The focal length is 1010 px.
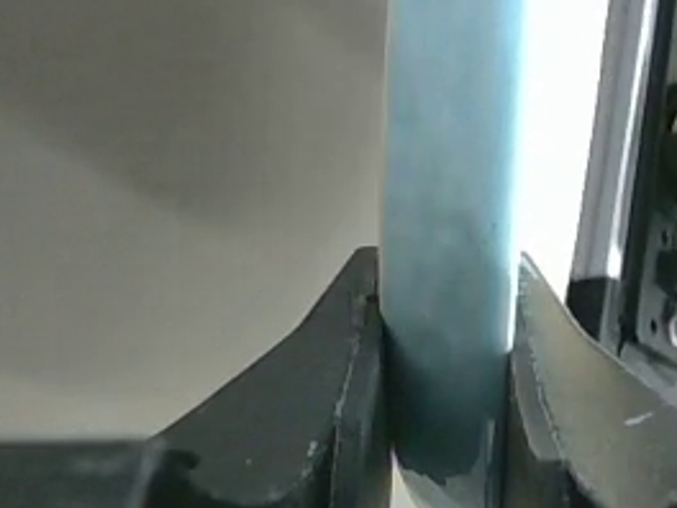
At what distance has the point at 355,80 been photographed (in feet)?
1.027

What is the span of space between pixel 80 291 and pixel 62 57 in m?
0.055

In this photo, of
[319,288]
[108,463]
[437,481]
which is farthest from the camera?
[319,288]

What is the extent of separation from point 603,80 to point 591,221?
6.9 centimetres

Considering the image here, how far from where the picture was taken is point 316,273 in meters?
0.299

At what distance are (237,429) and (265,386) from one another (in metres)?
0.012

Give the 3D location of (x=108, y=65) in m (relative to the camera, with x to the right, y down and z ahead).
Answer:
(-0.056, -0.047, 0.249)

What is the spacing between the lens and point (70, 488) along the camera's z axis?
37 mm

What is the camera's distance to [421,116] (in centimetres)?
9.7

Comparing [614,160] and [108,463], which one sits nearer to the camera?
[108,463]

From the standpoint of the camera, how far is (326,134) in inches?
11.92

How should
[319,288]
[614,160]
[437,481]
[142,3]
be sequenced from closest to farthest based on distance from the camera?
[437,481] < [142,3] < [319,288] < [614,160]

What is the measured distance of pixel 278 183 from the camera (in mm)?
288

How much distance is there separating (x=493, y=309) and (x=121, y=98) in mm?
170

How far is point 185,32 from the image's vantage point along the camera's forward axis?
0.871 feet

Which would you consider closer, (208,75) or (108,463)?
(108,463)

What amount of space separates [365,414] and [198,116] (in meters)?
0.184

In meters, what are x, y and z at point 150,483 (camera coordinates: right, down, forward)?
(-0.007, 0.009, 0.041)

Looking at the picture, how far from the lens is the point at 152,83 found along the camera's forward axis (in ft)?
0.846

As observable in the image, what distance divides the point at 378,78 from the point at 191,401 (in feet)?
0.391

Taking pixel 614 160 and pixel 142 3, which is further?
pixel 614 160

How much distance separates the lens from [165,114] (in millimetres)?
261

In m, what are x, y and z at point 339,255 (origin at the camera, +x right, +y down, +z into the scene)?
(0.001, 0.000, 0.307)
